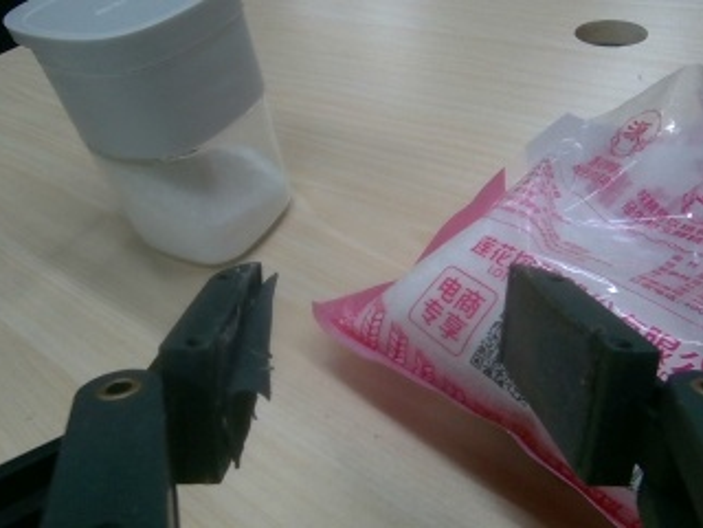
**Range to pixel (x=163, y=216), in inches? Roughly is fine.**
9

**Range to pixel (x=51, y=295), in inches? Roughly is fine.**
9

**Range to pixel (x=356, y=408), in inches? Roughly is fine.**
7

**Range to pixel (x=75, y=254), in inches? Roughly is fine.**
10

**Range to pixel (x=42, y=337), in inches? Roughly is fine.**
9

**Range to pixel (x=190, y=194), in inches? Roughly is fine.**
8

